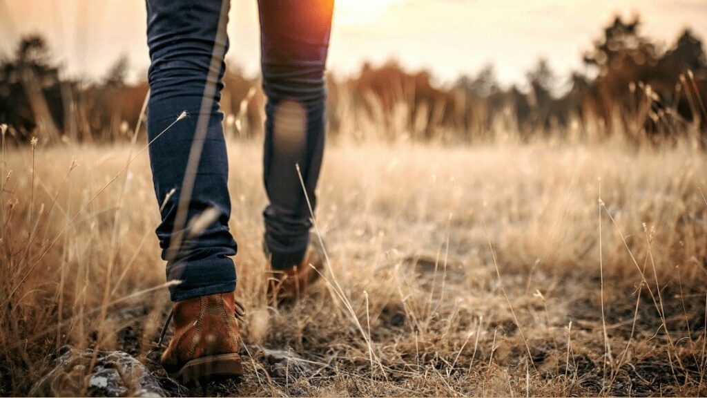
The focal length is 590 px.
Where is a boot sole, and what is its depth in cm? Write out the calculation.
Pixel: (210, 368)
Edges: (170, 375), (240, 363)
Apparent span = √((240 - 170)² + (375 - 363)²) = 71 px
Physical span ≈ 8.6 cm
Distance from the camera = focal length · physical span / apparent span = 590 · 8.6 / 71 = 71.5 cm
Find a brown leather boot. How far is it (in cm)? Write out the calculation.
Pixel: (204, 338)
Edges: (186, 382), (223, 293)
Apparent span = √((223 - 186)² + (382 - 293)²) = 96 px
Physical span ≈ 11.8 cm
Distance from the camera = focal length · physical span / apparent span = 590 · 11.8 / 96 = 72.5 cm
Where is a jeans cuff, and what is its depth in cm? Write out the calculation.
Pixel: (201, 290)
Edges: (170, 294), (235, 286)
Apparent span = √((235 - 170)² + (294 - 286)²) = 65 px
Physical span ≈ 8.0 cm
Distance from the camera = focal length · physical span / apparent span = 590 · 8.0 / 65 = 72.6 cm
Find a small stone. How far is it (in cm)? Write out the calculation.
Pixel: (100, 376)
Edges: (35, 384), (155, 378)
Apparent span = √((155 - 35)² + (384 - 378)²) = 120 px
Physical span ≈ 13.7 cm
Distance from the camera = focal length · physical span / apparent span = 590 · 13.7 / 120 = 67.4 cm
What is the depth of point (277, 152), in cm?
98.0
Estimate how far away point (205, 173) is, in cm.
73.4
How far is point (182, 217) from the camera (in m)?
0.72
